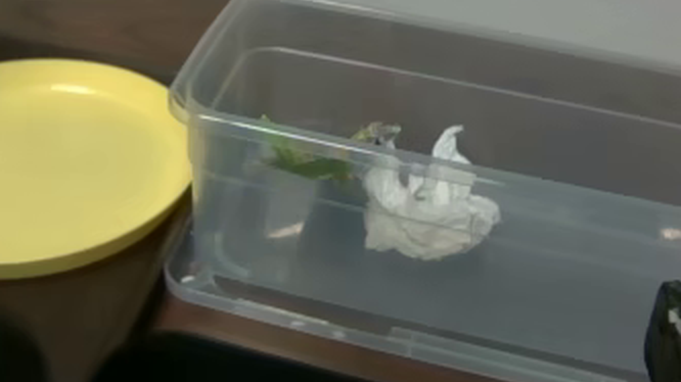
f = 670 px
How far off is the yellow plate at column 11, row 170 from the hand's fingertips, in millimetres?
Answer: 317 mm.
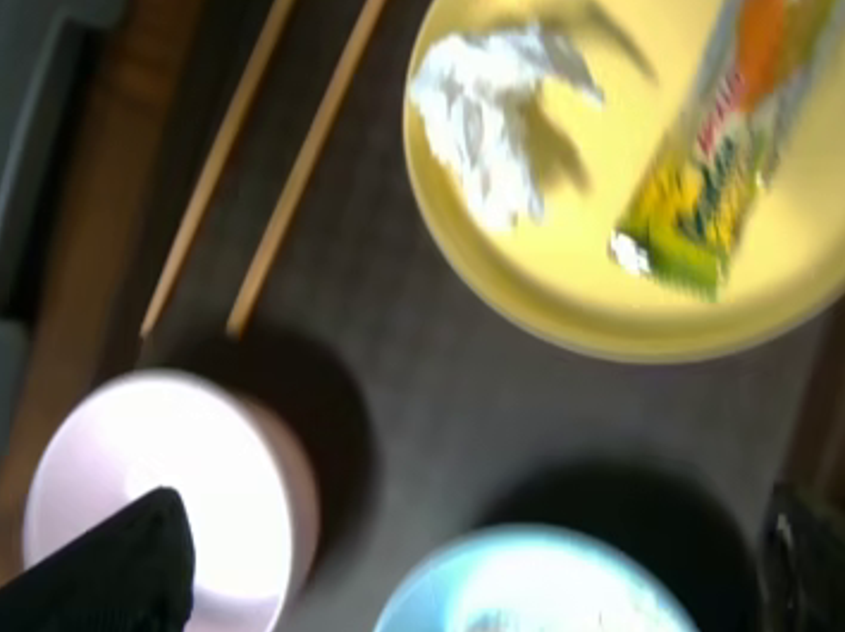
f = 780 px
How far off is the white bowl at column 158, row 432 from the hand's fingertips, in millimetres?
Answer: 269 mm.
